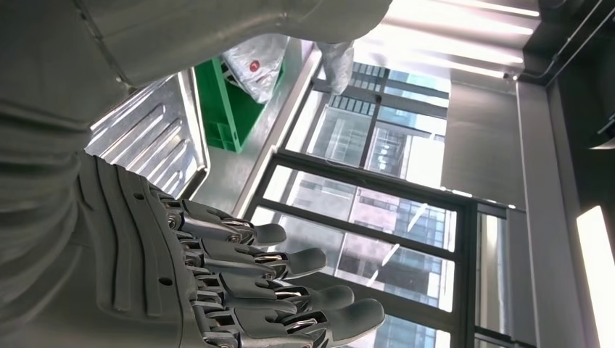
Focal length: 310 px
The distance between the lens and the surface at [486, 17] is 311 centimetres.
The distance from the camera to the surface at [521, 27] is 308 centimetres.
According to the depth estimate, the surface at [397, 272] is 271 centimetres from the camera.
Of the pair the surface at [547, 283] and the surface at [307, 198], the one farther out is the surface at [307, 198].
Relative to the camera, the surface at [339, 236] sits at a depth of 292 centimetres.
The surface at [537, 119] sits 294 centimetres from the camera.
